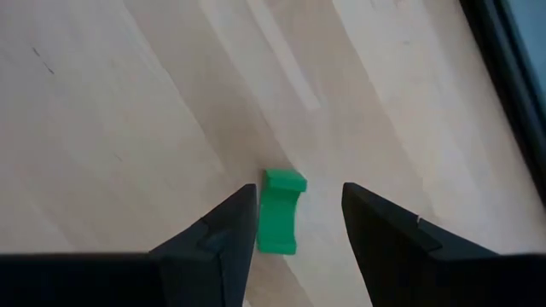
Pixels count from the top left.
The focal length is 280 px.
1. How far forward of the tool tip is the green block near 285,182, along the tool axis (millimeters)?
92 mm
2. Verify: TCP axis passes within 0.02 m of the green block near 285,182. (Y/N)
N
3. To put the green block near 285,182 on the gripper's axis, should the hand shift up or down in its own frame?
down
